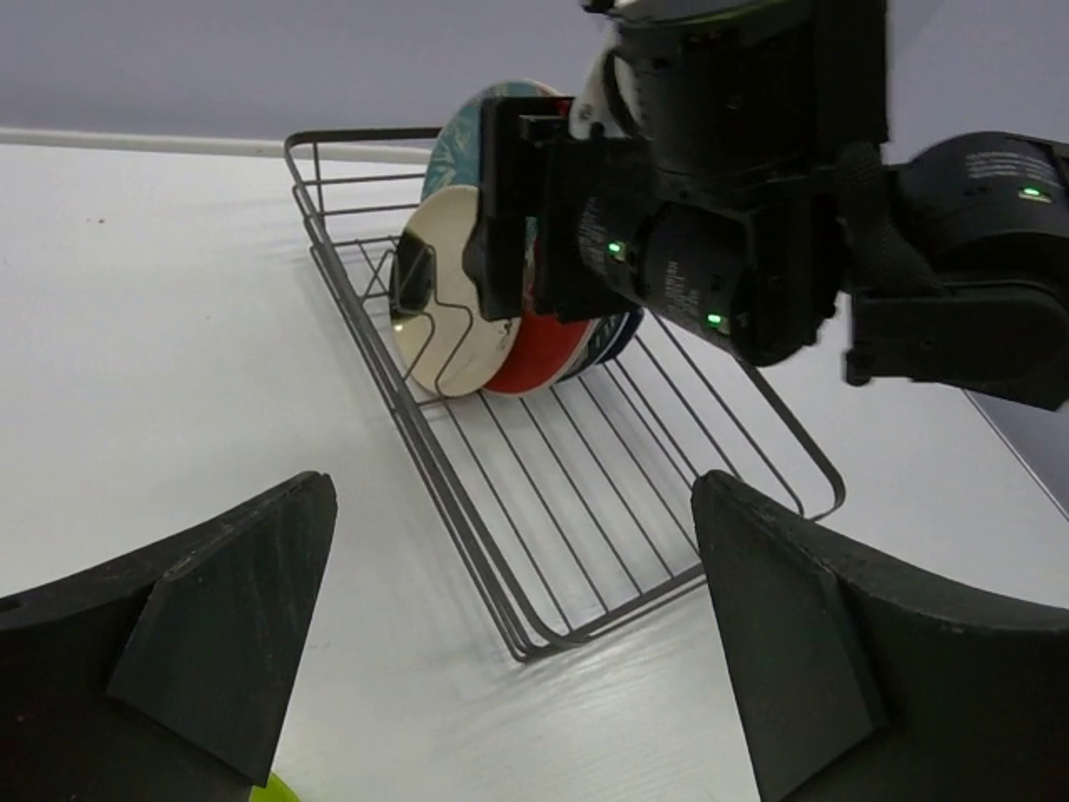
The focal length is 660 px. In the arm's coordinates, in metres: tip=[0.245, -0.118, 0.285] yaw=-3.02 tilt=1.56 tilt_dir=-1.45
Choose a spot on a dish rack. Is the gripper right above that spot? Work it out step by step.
Dish rack: pixel (558, 488)
Going straight down, the gripper lands at: (377, 740)
Offset right in the picture ≈ 0.108 m
Offset up in the picture ≈ 0.179 m
Picture right, in the arm's axes = (cos(yaw), sin(yaw)) = (cos(-3.02), sin(-3.02)) = (-0.993, -0.121)
Picture up, in the arm's axes = (-sin(yaw), cos(yaw)) = (0.121, -0.993)
Move = offset right * picture right + offset up * picture up = 0.108 * (-0.993, -0.121) + 0.179 * (0.121, -0.993) = (-0.086, -0.191) m
Goal = tip + move = (0.245, -0.118) + (-0.086, -0.191) = (0.159, -0.309) m
Distance to move = sqrt((-0.086)^2 + (-0.191)^2) = 0.209 m
Lined up (within 0.02 m)? 0.209 >= 0.02, so no
